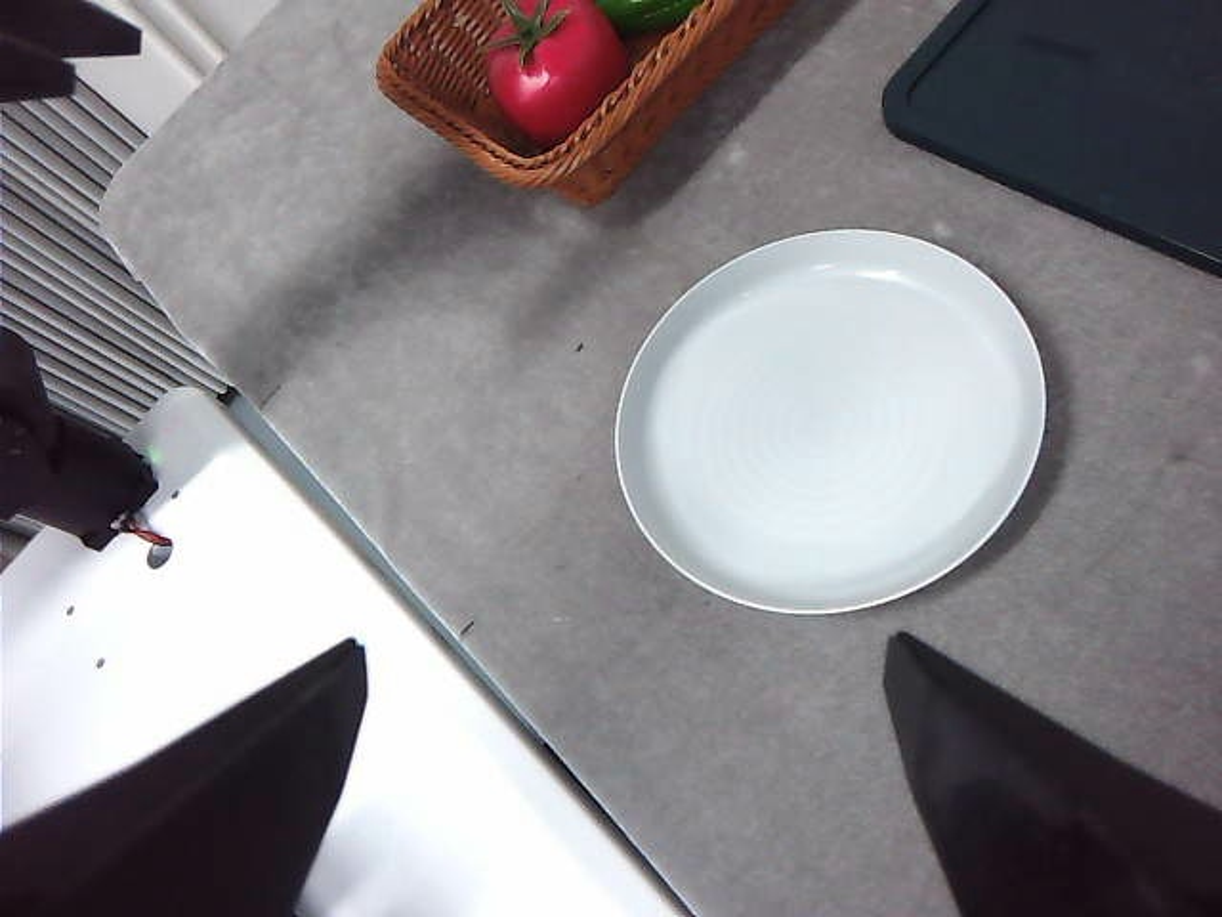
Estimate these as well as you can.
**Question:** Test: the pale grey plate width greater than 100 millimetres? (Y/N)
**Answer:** Y

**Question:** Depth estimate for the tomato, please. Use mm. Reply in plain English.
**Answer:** The distance from the camera to the tomato is 452 millimetres.

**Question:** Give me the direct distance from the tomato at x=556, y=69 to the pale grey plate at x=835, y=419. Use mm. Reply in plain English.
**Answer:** The distance of the tomato from the pale grey plate is about 236 millimetres.

